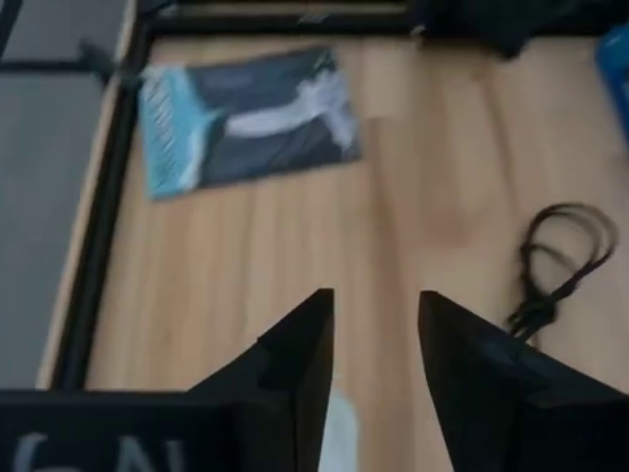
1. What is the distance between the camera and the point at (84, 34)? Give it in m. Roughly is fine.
1.77 m
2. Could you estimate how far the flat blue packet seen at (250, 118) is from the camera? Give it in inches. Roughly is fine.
18 in
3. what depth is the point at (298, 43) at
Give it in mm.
504 mm
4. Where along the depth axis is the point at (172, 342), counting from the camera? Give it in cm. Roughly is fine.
38 cm
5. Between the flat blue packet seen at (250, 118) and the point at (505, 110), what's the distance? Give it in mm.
281 mm
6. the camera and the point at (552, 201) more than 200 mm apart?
yes
